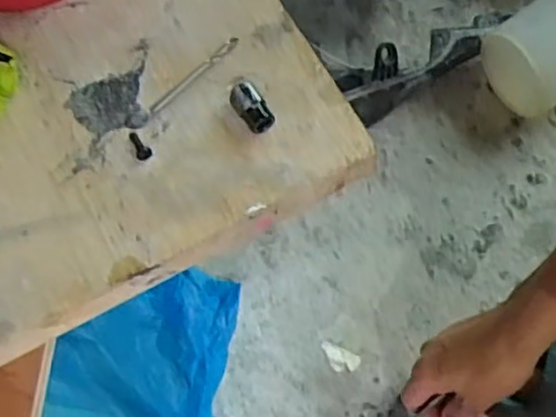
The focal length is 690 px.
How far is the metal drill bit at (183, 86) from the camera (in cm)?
25.6
